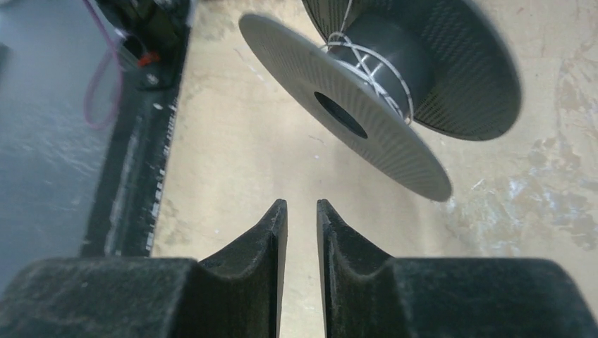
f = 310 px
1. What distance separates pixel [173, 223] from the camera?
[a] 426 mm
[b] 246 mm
a
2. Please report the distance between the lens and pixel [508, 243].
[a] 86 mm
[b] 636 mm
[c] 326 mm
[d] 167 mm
c
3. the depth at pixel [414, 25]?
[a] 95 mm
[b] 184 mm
b
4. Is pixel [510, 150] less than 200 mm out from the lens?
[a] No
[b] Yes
a
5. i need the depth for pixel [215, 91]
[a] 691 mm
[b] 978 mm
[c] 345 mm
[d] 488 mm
d
